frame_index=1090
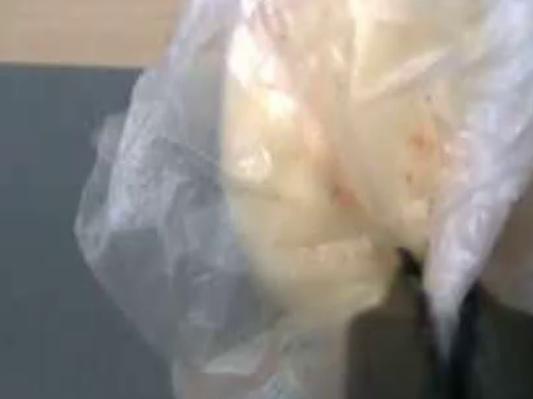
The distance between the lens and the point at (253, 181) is 14 centimeters.
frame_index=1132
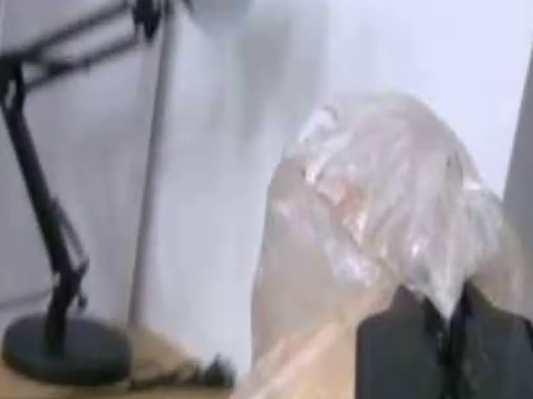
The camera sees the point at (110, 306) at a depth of 100 centimeters.
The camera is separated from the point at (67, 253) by 83 centimeters.
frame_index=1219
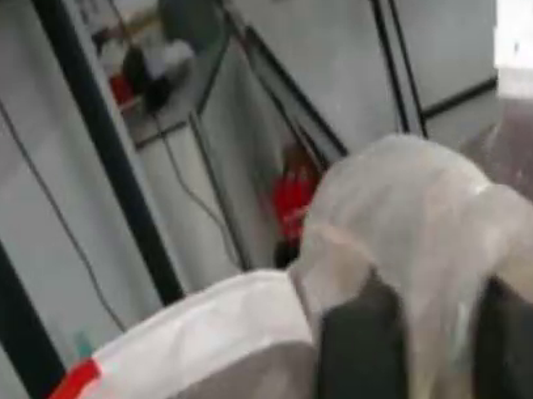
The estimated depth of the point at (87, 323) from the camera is 126 centimeters.
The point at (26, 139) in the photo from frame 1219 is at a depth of 125 centimeters.
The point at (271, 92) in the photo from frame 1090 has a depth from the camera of 14 centimeters.
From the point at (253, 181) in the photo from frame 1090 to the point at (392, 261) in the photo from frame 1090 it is 3 centimeters.
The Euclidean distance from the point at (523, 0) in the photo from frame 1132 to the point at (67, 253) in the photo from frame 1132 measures 57 centimeters.
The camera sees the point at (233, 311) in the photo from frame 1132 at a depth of 88 centimeters.
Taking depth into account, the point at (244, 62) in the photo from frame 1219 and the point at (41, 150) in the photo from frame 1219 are 163 centimeters apart.
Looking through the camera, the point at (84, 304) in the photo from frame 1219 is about 127 centimeters away.
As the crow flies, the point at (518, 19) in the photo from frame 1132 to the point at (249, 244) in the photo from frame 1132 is 41 centimeters.
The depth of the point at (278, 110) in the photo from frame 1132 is 84 centimeters.
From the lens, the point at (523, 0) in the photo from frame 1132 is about 63 centimeters away.
